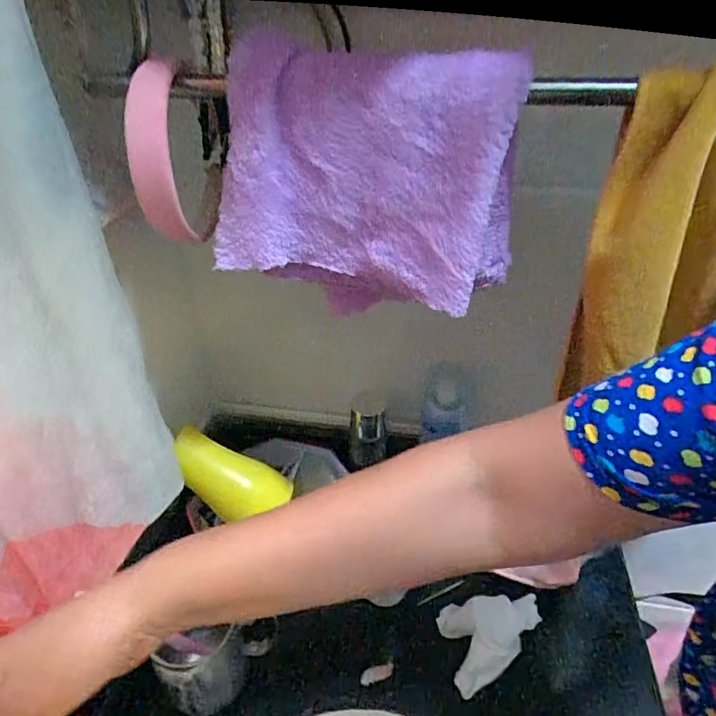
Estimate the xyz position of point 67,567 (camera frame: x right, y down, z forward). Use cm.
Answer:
(-21.2, 15.3, 37.4)

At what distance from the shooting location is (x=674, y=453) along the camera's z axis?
24.7cm

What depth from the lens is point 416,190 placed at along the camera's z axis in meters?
0.33

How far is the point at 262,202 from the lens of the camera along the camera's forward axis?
33.3cm

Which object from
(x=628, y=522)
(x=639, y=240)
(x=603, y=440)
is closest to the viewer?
(x=603, y=440)

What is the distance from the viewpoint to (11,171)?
0.962 feet

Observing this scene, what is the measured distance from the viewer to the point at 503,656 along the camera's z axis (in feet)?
1.63

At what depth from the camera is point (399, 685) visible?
0.50 metres

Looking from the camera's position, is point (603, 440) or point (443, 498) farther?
point (443, 498)

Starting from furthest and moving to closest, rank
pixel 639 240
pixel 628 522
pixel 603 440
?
1. pixel 639 240
2. pixel 628 522
3. pixel 603 440

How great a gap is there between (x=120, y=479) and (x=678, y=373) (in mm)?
400

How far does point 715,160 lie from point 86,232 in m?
0.41

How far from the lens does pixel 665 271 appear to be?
13.31 inches

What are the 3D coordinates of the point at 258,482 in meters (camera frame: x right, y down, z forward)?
(-0.111, 0.138, 0.569)

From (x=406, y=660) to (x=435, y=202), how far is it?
0.44 metres

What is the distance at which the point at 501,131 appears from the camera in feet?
0.99

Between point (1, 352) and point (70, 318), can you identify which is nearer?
point (1, 352)

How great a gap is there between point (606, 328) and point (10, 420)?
1.307 ft

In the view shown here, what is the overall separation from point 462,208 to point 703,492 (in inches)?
7.91

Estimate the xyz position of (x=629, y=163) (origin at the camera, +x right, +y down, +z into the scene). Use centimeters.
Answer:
(16.7, -12.0, 31.6)

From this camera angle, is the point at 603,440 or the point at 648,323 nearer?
the point at 603,440

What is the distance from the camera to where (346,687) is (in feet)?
1.61
